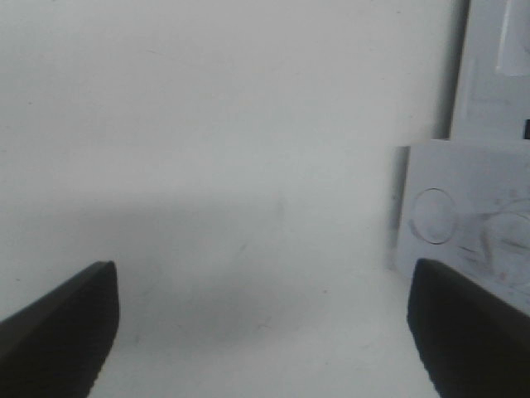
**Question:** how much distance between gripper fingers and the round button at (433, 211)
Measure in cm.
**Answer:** 19.3 cm.

